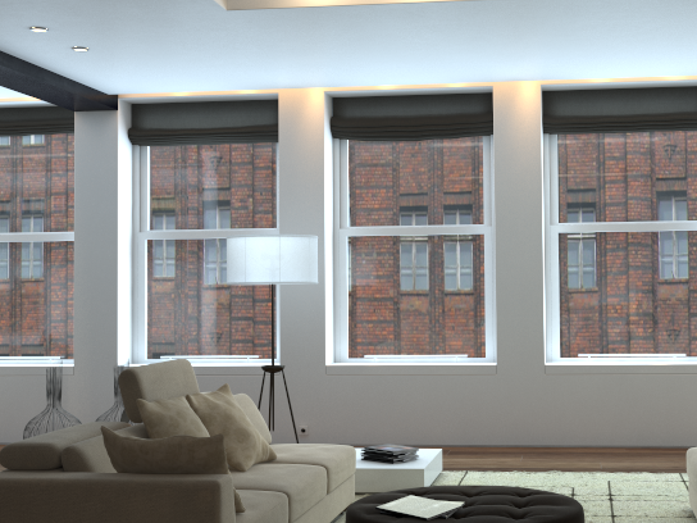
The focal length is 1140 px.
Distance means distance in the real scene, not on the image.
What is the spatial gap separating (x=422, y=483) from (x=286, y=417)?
9.15 feet

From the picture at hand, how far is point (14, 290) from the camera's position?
34.8 ft

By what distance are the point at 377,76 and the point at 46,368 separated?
3.89m

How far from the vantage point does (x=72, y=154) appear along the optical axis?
1057 centimetres

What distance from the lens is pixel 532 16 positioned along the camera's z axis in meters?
6.97

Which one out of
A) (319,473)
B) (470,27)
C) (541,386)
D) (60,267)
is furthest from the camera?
(60,267)

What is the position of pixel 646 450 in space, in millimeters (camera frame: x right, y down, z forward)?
(2377, 1512, 8933)

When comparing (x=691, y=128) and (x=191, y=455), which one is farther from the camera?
(x=691, y=128)

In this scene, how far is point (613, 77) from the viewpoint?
8.99 metres

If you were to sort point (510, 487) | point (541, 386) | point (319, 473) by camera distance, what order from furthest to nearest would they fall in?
1. point (541, 386)
2. point (319, 473)
3. point (510, 487)

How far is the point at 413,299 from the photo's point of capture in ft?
32.3

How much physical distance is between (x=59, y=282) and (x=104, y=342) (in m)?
0.84

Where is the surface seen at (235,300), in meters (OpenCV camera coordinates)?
(-0.99, 0.34, 10.18)

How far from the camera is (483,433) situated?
30.7 feet

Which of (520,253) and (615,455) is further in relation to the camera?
(520,253)

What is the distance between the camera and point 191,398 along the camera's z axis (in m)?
5.90

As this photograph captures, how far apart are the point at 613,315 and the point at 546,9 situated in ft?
11.5

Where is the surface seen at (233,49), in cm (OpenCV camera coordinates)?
(-80, -148, 803)

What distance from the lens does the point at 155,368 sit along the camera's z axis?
227 inches

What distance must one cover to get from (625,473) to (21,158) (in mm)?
6188

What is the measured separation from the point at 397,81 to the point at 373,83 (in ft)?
0.75

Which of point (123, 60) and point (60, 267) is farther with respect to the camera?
point (60, 267)

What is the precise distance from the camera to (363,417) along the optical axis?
9.57m
